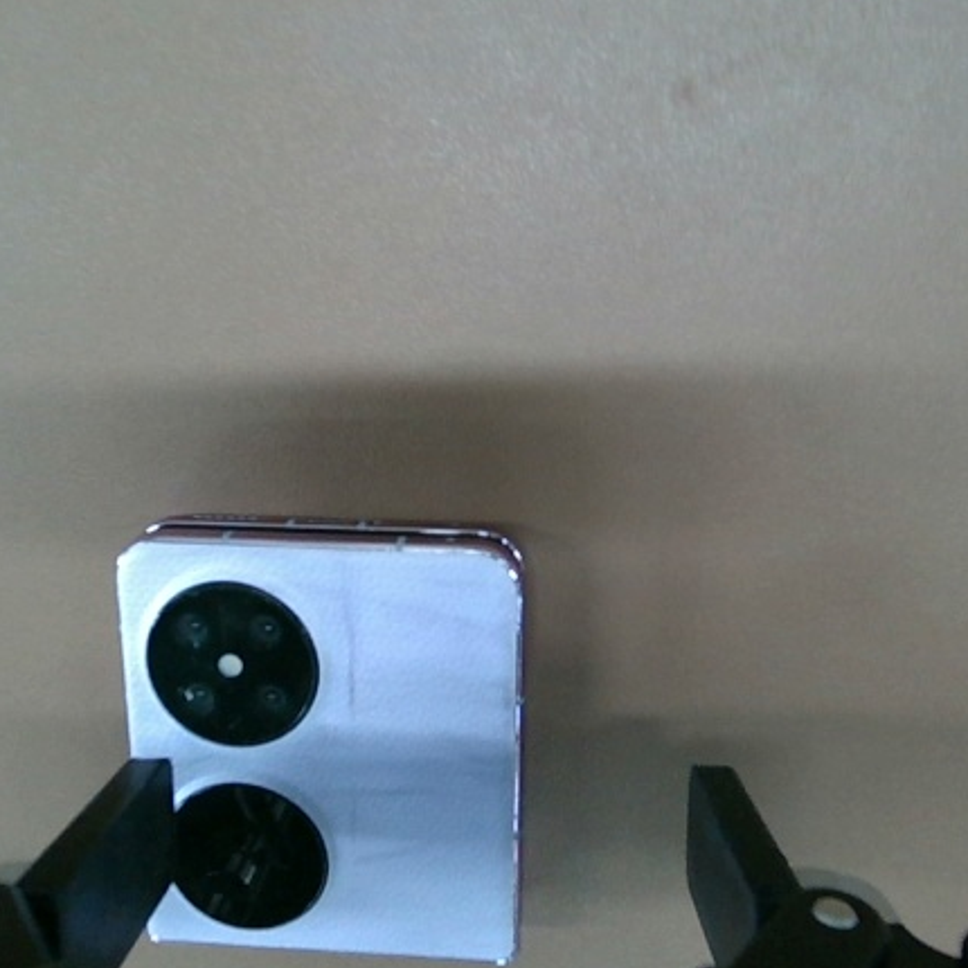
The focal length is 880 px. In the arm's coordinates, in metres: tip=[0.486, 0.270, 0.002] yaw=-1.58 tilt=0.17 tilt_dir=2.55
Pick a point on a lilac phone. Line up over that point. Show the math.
Lilac phone: at (325, 748)
Where the gripper would land: (434, 783)
Offset right in the picture ≈ -0.017 m
Offset up in the picture ≈ 0.014 m
Picture right, in the arm's axes = (cos(yaw), sin(yaw)) = (cos(-1.58), sin(-1.58)) = (-0.009, -1.000)
Picture up, in the arm's axes = (-sin(yaw), cos(yaw)) = (1.000, -0.009)
Move = offset right × picture right + offset up × picture up = -0.017 × (-0.009, -1.000) + 0.014 × (1.000, -0.009) = (0.014, 0.017) m
Target = tip + move = (0.486, 0.270) + (0.014, 0.017) = (0.500, 0.287) m
Distance to move = √(0.014² + 0.017²) = 0.022 m
Lined up before moving (within 0.02 m)? 0.022 ≥ 0.02, so no
